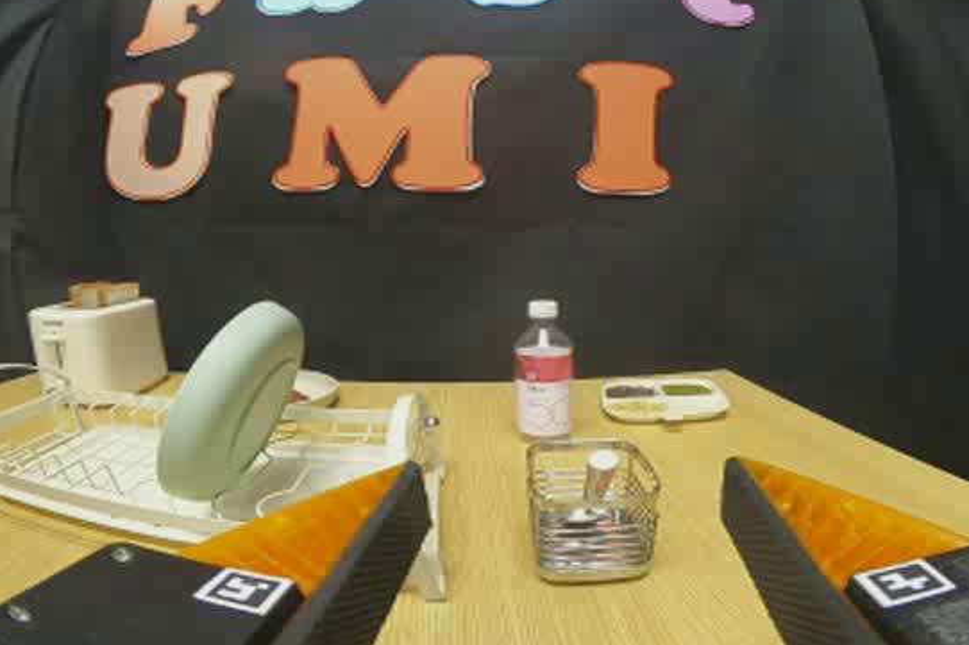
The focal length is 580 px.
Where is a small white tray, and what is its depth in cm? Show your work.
Pixel: (665, 401)
Edge pixels: (599, 401), (730, 401)
Apparent span = 730 − 599 = 131 px
Actual span ≈ 16.7 cm
Distance = focal length × actual span ÷ apparent span = 580 × 16.7 ÷ 131 = 73.9 cm
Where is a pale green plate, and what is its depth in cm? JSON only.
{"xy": [231, 399], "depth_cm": 29.0}
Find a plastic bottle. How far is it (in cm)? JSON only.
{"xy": [542, 372], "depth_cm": 58.9}
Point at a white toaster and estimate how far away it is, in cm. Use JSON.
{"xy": [99, 340], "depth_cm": 57.4}
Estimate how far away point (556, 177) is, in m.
0.925
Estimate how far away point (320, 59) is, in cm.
88.5
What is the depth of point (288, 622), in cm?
7.0
